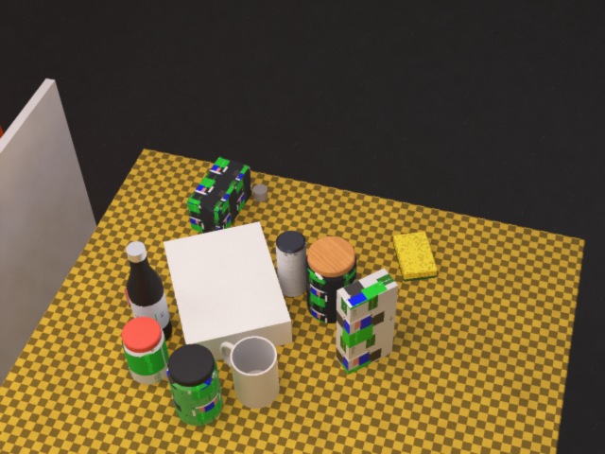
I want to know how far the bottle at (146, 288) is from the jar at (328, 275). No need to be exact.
around 1 foot
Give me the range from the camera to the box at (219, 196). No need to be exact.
around 6 feet
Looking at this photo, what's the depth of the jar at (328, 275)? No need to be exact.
around 5 feet
